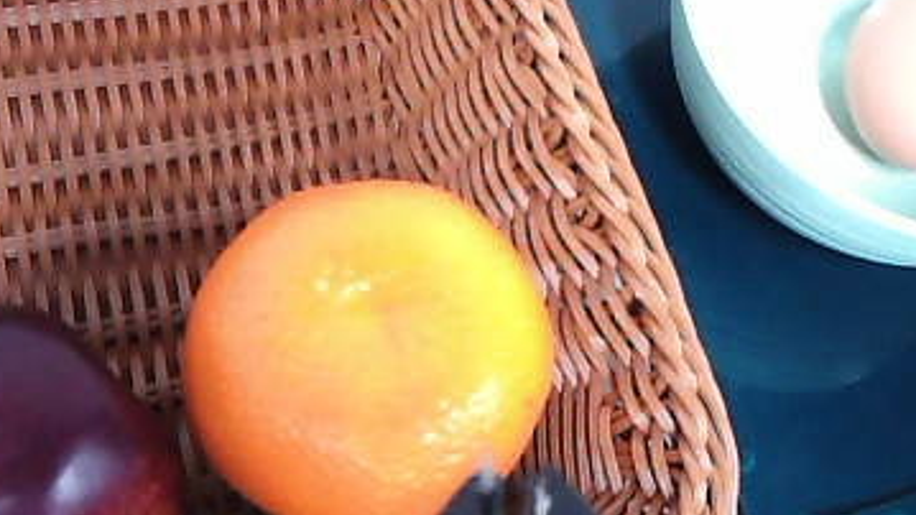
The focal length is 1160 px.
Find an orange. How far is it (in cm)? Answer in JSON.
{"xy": [371, 342], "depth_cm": 22.6}
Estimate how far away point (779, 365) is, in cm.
32.1
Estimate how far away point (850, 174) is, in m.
0.349
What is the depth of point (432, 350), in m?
0.227
